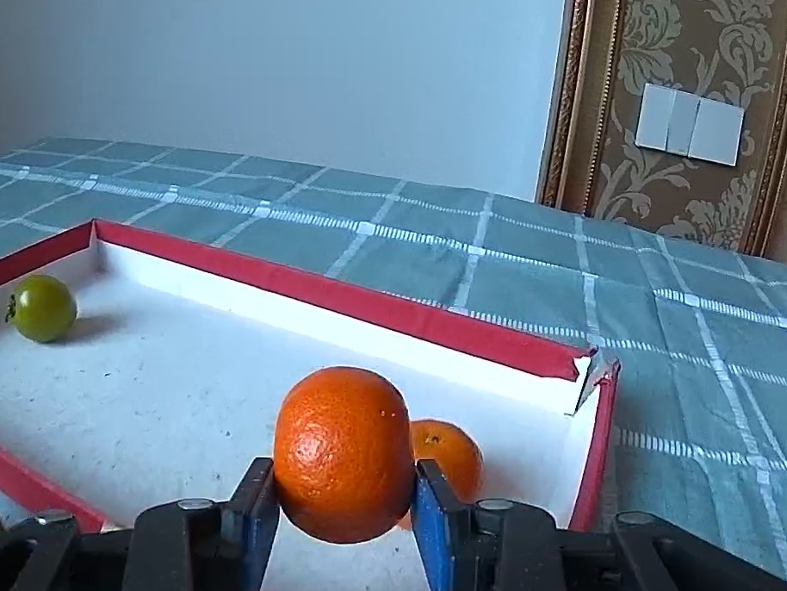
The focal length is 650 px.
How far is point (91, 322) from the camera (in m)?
0.34
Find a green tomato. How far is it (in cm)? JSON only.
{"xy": [41, 311], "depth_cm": 30.6}
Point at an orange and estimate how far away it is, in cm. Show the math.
Pixel: (343, 451)
Opposite edges: (343, 367), (343, 543)
Span in the image = 543 - 367 = 176 px
Actual span: about 3.8 cm
Depth = focal length * actual span / span in the image = 650 * 3.8 / 176 = 14.0 cm
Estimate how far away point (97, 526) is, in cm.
17.8
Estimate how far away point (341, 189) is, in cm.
62.0
